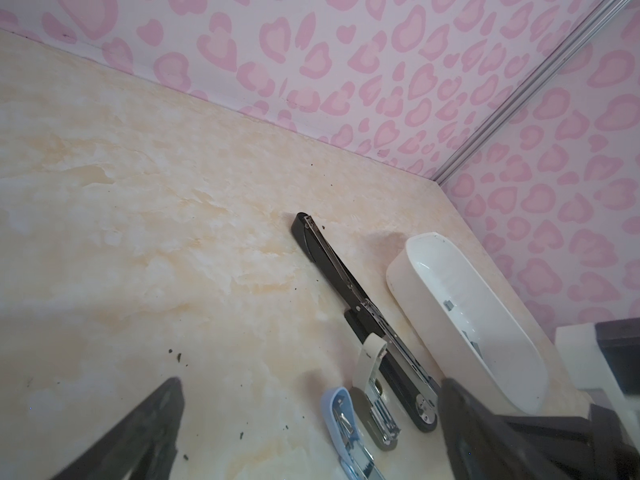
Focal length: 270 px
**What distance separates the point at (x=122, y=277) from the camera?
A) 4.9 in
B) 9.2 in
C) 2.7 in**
B

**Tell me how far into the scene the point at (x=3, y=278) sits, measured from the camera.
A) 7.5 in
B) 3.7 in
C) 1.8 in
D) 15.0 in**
A

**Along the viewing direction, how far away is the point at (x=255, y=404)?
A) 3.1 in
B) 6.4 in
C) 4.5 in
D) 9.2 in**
D

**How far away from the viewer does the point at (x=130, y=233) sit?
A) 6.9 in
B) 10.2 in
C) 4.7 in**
B

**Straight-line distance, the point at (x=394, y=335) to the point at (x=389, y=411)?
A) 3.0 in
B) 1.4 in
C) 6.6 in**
A

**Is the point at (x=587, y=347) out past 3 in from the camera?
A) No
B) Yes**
B

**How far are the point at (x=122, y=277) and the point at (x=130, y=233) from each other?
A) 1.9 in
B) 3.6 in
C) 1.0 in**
A

